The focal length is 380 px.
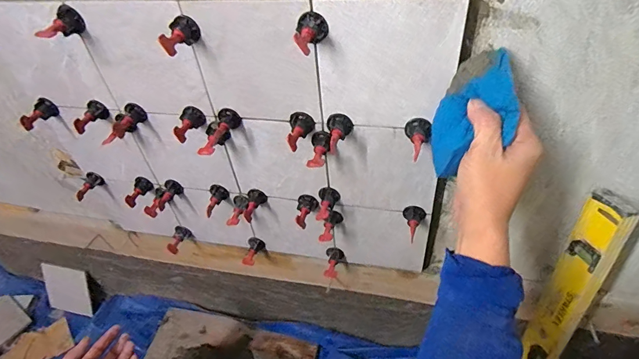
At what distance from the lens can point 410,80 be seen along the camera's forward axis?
0.405m

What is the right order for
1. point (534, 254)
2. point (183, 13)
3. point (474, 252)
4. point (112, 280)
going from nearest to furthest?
point (474, 252)
point (183, 13)
point (534, 254)
point (112, 280)

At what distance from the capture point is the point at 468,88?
1.233 ft

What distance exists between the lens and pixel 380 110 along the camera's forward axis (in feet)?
1.454

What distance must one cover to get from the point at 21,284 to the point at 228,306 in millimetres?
705

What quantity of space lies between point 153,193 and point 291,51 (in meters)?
0.399

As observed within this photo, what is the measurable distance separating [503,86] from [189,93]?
37.1 cm

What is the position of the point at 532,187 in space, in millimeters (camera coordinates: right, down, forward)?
(281, 11, 495)

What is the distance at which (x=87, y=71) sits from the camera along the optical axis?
506 mm

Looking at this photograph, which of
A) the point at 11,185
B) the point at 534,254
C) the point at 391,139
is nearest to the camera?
the point at 391,139

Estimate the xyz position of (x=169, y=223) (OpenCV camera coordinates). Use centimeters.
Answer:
(-31.0, 9.2, 77.5)

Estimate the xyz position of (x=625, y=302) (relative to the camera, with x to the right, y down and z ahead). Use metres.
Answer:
(0.482, 0.194, 0.592)

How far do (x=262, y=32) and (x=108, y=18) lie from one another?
193 millimetres

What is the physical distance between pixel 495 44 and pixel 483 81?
47 mm

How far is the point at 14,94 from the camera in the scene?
59.0 centimetres

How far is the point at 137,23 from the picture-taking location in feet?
1.454

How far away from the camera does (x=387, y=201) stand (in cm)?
54.6

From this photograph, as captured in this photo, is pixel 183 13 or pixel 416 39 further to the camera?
pixel 183 13

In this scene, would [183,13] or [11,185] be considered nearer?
[183,13]

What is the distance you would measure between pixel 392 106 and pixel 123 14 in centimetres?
33.5

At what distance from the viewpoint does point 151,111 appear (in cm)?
53.0

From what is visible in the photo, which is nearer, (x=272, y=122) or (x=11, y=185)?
(x=272, y=122)

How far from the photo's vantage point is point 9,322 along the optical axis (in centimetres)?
105.2
